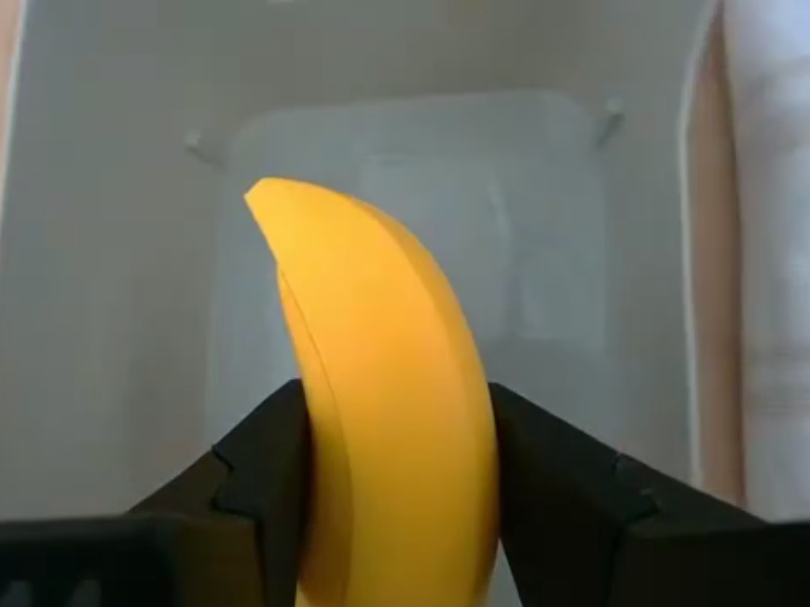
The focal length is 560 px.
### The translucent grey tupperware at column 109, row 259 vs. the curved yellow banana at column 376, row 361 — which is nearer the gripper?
the curved yellow banana

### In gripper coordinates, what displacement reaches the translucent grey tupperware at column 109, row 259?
left 7.2 cm, up 2.1 cm, forward 3.9 cm

